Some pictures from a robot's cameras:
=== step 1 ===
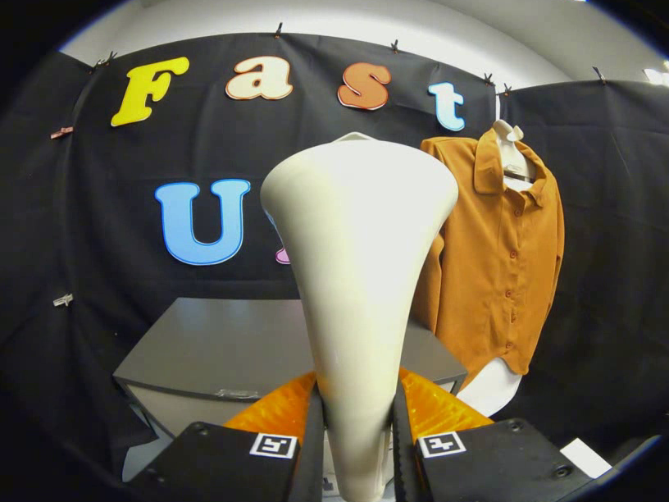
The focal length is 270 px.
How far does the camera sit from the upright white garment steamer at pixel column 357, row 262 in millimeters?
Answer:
around 103 mm
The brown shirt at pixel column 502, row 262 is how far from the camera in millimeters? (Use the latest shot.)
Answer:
around 459 mm
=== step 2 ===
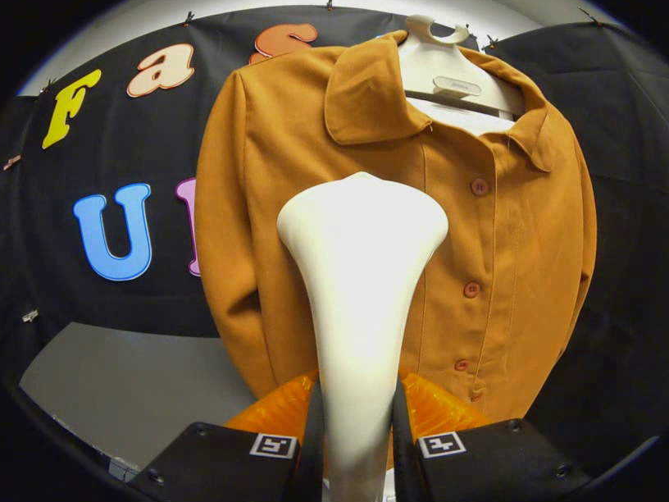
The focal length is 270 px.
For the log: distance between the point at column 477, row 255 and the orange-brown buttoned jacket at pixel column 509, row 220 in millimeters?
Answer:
around 49 mm
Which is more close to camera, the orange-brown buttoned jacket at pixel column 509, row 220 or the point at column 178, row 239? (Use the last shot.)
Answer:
the orange-brown buttoned jacket at pixel column 509, row 220
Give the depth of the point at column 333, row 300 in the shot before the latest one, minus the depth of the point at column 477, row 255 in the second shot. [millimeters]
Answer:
-95 mm
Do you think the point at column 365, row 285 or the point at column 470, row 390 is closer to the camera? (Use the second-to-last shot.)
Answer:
the point at column 365, row 285
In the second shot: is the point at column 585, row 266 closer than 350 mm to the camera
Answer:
yes
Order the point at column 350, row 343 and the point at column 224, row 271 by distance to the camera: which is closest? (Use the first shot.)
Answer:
the point at column 350, row 343
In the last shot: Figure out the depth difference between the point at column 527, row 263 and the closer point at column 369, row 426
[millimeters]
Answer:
around 110 mm
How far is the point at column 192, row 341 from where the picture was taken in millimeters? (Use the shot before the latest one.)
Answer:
around 383 mm
